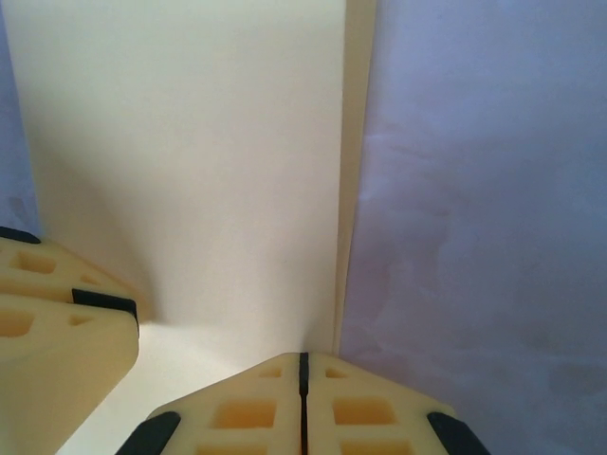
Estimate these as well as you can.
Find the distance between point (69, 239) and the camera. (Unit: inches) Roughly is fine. 5 in.
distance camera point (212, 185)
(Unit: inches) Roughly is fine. 4 in.
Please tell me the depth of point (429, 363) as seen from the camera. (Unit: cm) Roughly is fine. 8 cm.
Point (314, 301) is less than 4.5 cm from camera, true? No.
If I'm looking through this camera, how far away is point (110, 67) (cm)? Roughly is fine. 10 cm.
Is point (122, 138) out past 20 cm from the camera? No.
